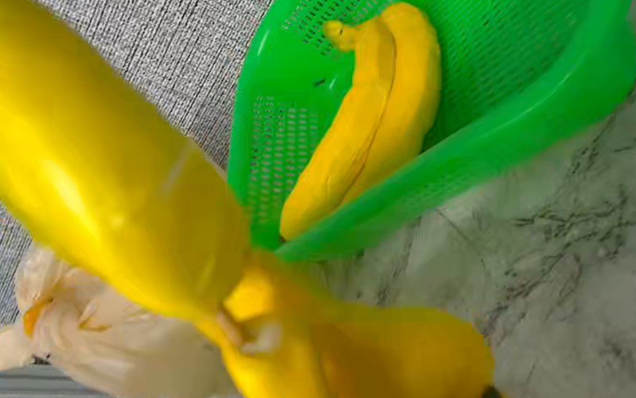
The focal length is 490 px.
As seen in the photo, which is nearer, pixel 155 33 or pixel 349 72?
pixel 349 72

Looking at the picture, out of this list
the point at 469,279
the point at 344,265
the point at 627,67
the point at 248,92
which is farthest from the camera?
the point at 248,92

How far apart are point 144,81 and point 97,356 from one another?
343 mm

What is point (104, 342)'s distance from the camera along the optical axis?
0.387 meters

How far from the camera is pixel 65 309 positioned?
1.365ft

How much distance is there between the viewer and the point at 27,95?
66mm

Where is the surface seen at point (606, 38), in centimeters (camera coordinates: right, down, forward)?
(11.8, -6.1, 18.0)

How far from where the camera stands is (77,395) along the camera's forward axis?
101.4 cm

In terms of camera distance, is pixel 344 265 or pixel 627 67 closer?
pixel 627 67

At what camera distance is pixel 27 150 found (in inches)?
2.62

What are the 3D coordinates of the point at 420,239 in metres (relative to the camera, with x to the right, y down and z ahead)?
(0.082, 0.028, 0.383)

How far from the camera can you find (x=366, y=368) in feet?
0.282

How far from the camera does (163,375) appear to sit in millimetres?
403

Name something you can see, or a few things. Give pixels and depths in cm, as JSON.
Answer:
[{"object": "green basket", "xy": [595, 20], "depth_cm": 18.0}]

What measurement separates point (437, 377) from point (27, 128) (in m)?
0.071

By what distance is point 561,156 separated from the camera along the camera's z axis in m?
0.286

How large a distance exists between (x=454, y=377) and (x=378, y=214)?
0.771 ft

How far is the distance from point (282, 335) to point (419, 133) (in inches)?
11.43
